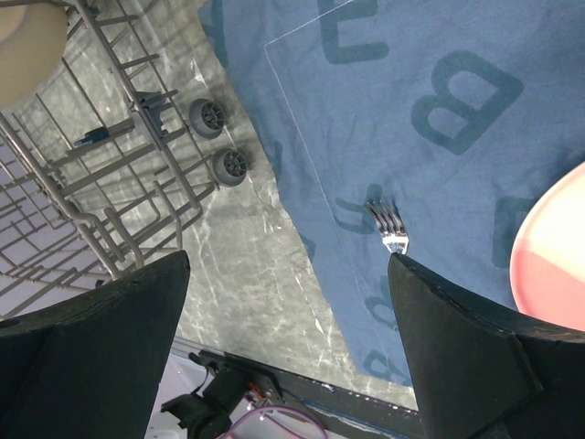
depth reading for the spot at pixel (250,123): 12 in.
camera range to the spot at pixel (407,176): 10 in.
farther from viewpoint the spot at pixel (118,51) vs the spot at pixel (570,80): The spot at pixel (118,51).
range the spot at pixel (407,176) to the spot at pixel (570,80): 4 in.
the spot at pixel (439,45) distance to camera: 8 in.
